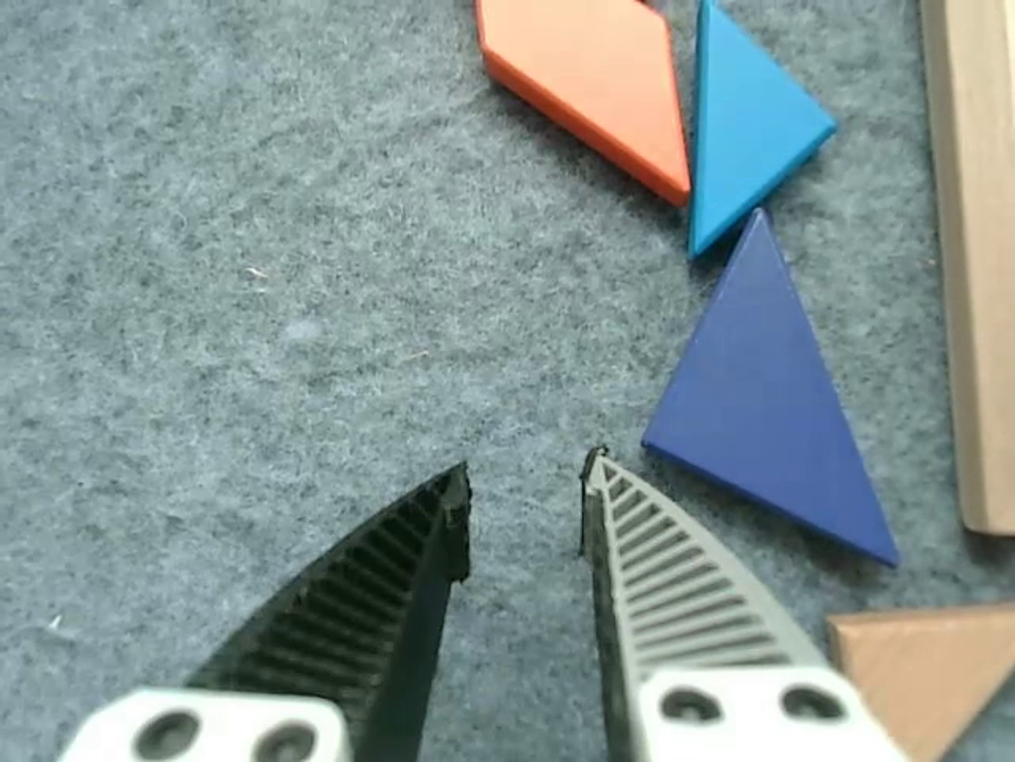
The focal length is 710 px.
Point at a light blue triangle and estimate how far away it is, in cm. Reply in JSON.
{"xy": [747, 118], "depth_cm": 12.9}
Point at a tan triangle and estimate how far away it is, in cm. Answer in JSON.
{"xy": [912, 665], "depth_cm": 11.7}
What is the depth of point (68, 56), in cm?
16.0
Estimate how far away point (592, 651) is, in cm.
13.4
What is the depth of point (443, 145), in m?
0.147
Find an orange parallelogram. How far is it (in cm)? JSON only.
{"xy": [595, 80], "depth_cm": 13.3}
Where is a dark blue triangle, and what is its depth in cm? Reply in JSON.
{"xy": [769, 397], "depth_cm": 12.4}
